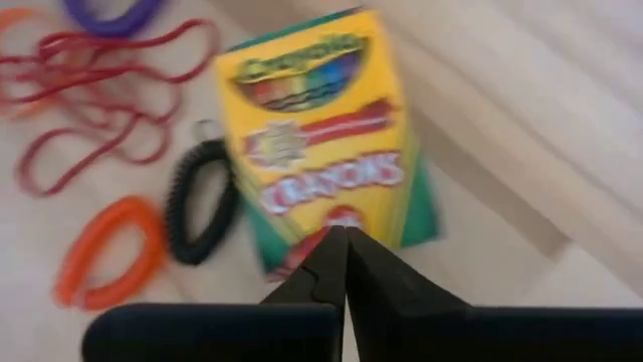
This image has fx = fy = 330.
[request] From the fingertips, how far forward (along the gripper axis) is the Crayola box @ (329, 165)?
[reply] 2.2 centimetres
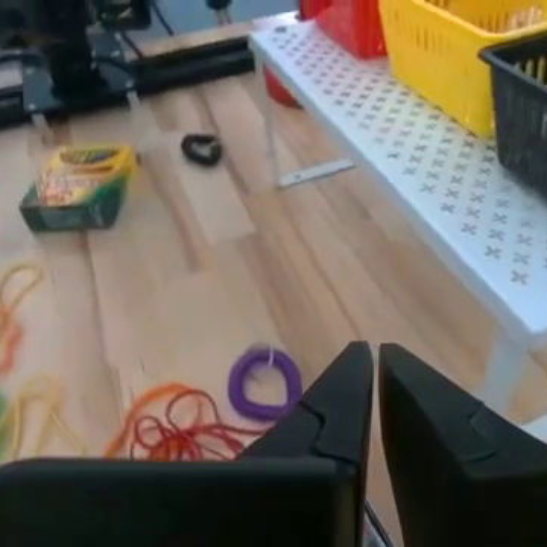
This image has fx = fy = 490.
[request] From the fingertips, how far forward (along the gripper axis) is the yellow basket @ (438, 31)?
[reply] 16.9 centimetres
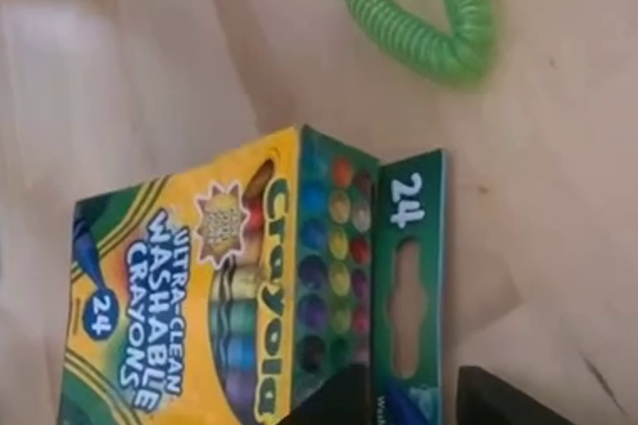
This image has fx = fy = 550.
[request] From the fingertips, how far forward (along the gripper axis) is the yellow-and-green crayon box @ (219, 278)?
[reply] 1.7 centimetres
